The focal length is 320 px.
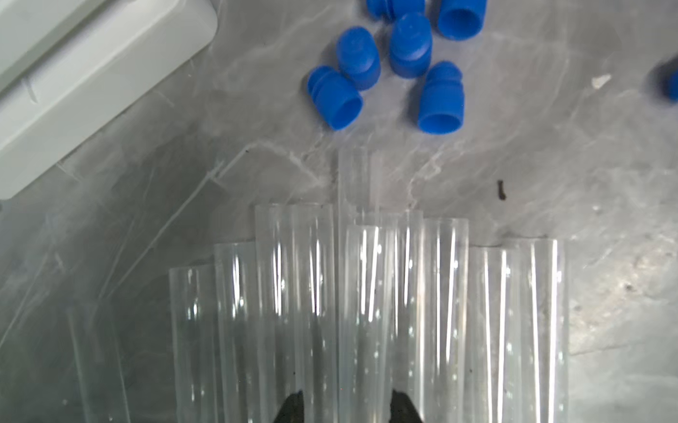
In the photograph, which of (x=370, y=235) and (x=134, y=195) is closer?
(x=370, y=235)

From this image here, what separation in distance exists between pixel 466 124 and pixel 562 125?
0.032 metres

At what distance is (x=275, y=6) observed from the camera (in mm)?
140

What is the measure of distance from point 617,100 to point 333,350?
13.2cm

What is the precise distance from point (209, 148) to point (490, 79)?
0.380ft

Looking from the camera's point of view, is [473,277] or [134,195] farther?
[134,195]

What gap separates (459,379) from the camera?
0.115 m

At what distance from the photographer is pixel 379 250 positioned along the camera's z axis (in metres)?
0.124

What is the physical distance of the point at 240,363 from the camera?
135 mm

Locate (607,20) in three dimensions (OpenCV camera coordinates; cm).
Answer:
(9.3, -6.1, 11.0)

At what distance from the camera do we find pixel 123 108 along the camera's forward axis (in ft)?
0.501

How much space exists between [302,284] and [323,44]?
0.299 ft

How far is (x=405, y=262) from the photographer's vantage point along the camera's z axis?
12.2cm

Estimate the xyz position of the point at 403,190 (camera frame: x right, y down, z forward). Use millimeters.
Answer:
(25, -7, 123)

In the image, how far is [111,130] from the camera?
156 millimetres

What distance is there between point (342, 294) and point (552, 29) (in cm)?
11.8

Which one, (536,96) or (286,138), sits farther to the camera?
(286,138)

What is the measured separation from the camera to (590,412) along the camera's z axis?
104 mm

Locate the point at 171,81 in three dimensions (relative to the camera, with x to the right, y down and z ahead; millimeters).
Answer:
(-74, -54, 150)

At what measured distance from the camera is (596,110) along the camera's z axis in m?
0.109

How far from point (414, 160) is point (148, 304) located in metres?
0.129
